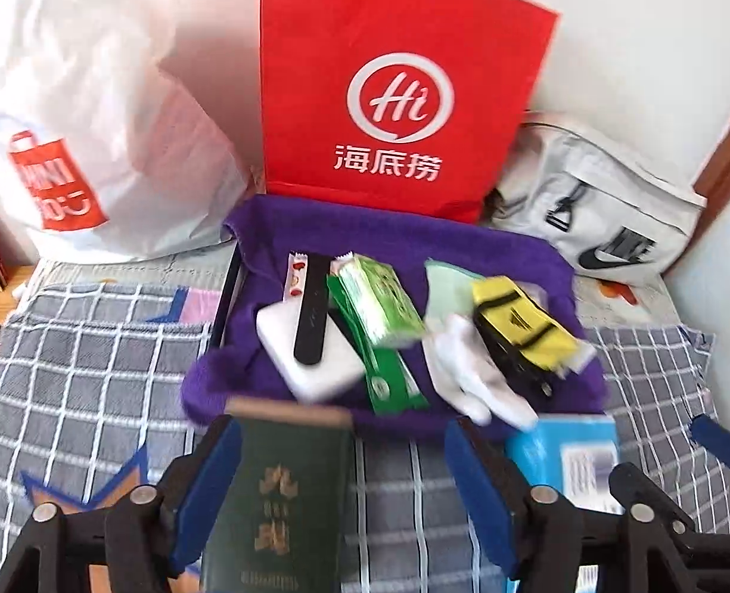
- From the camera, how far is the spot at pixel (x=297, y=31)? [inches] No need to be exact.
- 9 in
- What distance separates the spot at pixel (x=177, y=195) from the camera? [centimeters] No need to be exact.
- 27 cm
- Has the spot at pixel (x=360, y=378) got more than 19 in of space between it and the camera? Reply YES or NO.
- NO
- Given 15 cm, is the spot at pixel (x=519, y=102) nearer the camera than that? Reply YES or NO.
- NO
